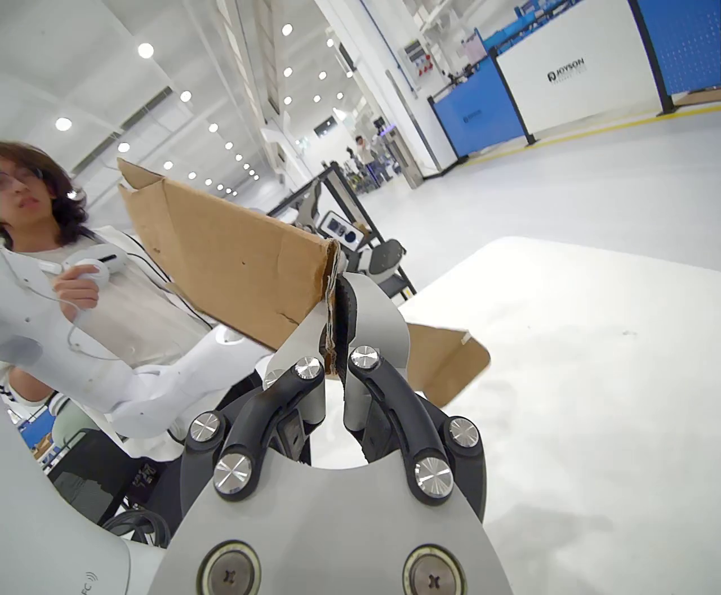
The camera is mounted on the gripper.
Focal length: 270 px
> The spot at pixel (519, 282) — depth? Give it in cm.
47.1 centimetres.
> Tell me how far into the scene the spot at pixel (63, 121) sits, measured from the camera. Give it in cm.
It's roughly 283.6 centimetres from the lens.
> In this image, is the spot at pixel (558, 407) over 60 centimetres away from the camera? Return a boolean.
false
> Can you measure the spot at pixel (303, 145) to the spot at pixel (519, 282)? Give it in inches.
roughly 233.3 inches
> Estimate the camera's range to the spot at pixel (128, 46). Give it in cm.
Somewhere near 272.4 centimetres.
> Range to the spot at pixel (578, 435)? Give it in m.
Somewhere near 0.250 metres.
